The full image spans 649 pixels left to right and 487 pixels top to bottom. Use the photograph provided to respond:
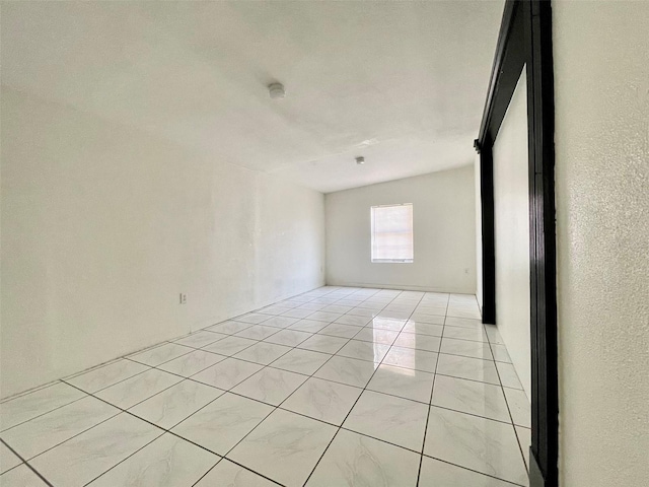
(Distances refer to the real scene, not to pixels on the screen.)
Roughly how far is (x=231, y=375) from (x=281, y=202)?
3300 mm

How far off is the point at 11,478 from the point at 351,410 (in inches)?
64.0

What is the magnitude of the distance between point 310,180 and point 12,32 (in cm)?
392

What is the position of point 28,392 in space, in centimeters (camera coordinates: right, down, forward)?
(-214, 107, 184)

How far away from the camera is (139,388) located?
1864 millimetres

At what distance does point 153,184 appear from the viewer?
2711 millimetres

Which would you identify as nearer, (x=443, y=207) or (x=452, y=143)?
(x=452, y=143)

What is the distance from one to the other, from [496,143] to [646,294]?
2.83 m

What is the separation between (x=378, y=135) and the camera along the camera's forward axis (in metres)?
3.05

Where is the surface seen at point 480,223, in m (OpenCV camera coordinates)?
(2.05, -0.26, 3.37)

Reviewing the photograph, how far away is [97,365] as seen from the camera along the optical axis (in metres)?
2.22

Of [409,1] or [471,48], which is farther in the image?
[471,48]

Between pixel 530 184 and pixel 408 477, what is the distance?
1336 mm

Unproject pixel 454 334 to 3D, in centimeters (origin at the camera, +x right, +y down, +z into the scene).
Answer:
(142, 99, 279)

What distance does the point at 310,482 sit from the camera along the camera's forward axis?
3.59ft

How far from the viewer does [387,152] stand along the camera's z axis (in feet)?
12.3

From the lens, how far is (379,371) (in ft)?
6.64

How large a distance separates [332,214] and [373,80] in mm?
4321

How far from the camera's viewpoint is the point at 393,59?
1753 mm

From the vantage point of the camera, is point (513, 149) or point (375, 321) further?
point (375, 321)

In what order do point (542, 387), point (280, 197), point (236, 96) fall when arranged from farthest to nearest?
1. point (280, 197)
2. point (236, 96)
3. point (542, 387)

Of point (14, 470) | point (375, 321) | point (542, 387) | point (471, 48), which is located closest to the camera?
point (542, 387)

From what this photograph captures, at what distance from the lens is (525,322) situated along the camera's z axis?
5.53ft
